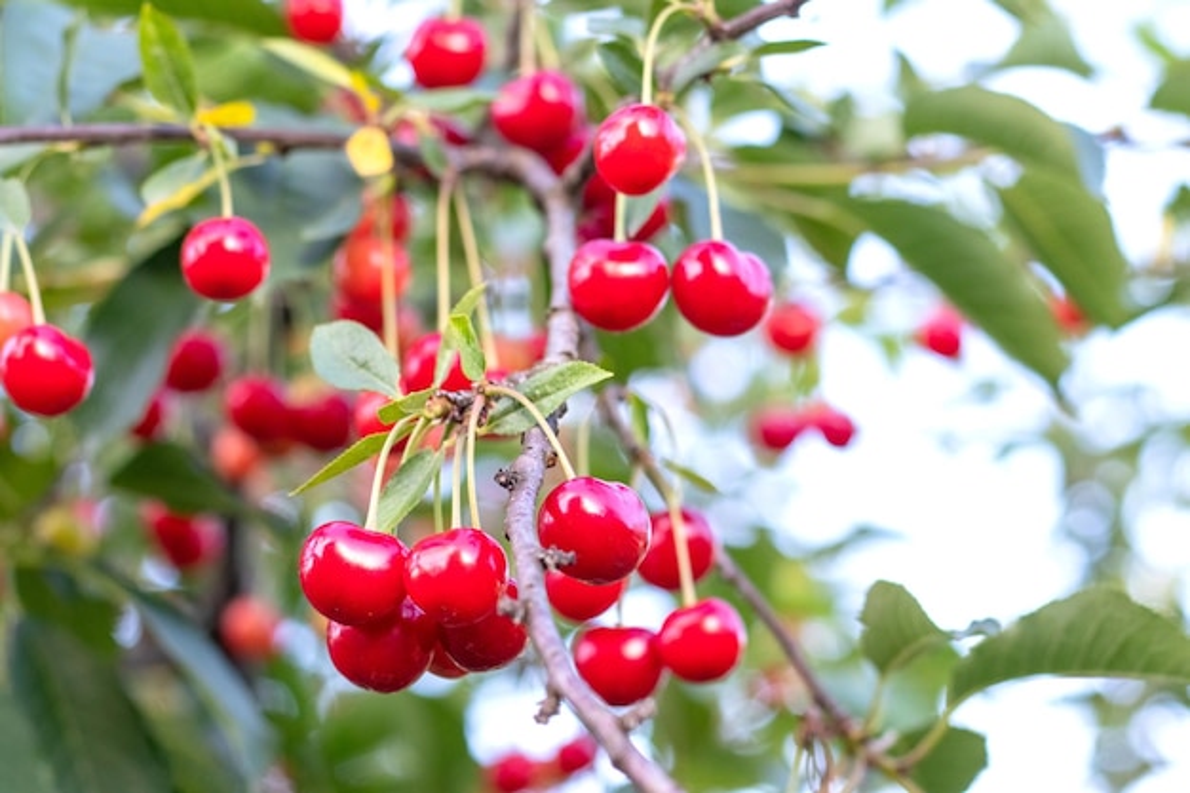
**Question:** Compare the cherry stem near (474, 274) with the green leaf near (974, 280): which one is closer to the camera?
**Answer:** The cherry stem is nearer.

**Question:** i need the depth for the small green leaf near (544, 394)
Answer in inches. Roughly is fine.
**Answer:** Roughly 15 in from the viewpoint.

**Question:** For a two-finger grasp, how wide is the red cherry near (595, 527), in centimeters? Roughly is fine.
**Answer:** About 2 cm.

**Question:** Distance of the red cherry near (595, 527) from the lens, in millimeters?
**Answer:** That's 366 mm.

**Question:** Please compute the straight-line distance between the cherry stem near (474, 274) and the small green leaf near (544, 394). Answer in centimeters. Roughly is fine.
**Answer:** About 11 cm apart.

